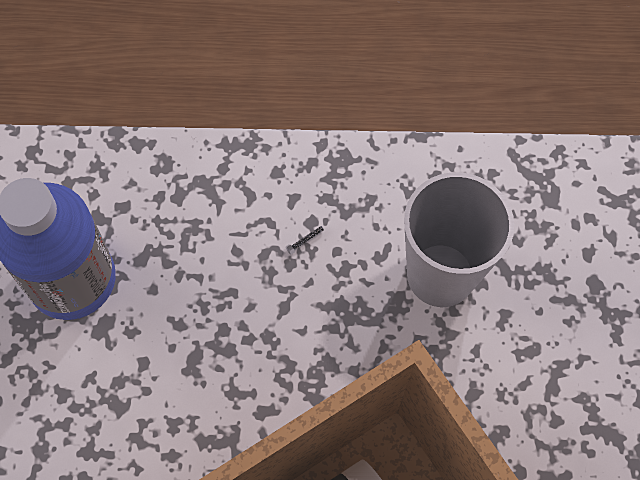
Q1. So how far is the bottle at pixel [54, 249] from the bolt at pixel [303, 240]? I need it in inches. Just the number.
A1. 6.9

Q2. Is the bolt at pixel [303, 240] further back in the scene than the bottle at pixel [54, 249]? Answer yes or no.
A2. Yes.

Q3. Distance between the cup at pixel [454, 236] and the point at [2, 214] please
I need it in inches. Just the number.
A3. 11.3

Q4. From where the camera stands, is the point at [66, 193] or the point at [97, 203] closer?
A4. point at [66, 193]

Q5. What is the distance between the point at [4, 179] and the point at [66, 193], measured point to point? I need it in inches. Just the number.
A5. 5.0

